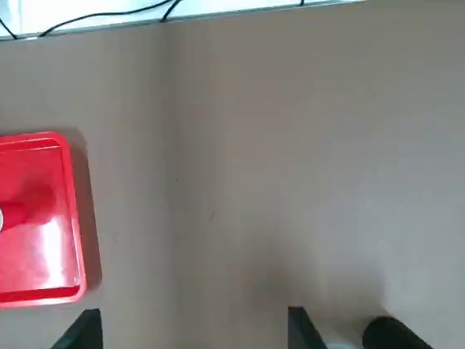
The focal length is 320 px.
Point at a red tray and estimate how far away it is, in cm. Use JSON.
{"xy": [30, 266], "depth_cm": 64.1}
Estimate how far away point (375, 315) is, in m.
0.623
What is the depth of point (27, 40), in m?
0.611
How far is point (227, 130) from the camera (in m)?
0.610
